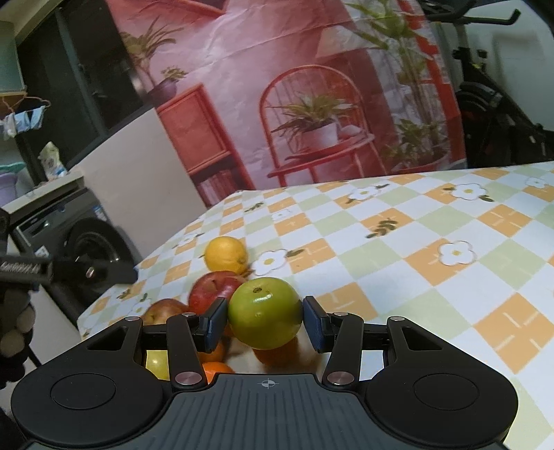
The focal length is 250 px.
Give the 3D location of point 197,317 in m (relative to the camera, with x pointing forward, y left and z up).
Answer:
(0.107, 0.029, -0.033)

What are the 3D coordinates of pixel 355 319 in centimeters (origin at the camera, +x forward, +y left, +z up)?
(9.5, -3.6, -3.1)

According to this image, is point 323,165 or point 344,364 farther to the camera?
point 323,165

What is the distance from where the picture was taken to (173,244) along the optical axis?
23.91 inches

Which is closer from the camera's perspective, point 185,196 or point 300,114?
point 300,114

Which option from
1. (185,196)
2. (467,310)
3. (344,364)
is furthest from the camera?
(185,196)

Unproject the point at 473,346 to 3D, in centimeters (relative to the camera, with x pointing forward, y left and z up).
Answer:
(12.3, -14.4, -7.2)

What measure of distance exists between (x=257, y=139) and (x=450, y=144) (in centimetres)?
90.6

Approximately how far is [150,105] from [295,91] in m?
0.78

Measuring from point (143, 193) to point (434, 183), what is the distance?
1344 millimetres

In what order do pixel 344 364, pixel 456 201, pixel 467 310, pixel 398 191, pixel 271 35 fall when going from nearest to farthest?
pixel 344 364, pixel 467 310, pixel 456 201, pixel 398 191, pixel 271 35

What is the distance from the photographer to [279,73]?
0.81 meters

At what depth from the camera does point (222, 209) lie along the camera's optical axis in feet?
2.25

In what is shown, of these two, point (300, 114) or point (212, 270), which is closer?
point (212, 270)

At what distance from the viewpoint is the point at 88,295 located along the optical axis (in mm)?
948

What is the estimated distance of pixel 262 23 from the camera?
2.338 feet

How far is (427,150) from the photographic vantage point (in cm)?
94.1

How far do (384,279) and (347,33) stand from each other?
1011 mm

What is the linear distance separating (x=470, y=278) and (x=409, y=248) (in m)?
0.08

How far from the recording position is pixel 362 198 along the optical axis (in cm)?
39.8

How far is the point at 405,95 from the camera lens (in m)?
0.84

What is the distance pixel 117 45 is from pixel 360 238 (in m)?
1.74

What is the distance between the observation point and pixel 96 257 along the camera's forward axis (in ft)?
4.01
